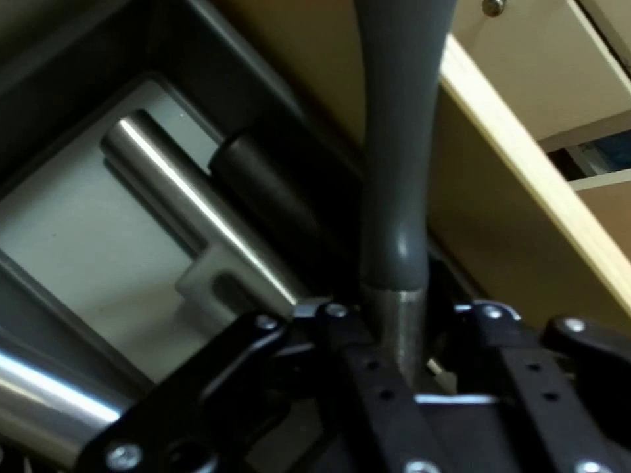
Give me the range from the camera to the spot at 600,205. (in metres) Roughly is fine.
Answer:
Approx. 0.70 m.
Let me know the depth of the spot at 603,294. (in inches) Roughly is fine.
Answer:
Approx. 6 in.
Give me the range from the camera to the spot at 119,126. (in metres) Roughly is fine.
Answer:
Approx. 0.16 m.
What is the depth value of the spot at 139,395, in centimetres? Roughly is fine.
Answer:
Approx. 16 cm.
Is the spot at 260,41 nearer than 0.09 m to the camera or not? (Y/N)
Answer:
N.
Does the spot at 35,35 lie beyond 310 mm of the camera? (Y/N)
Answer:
N.
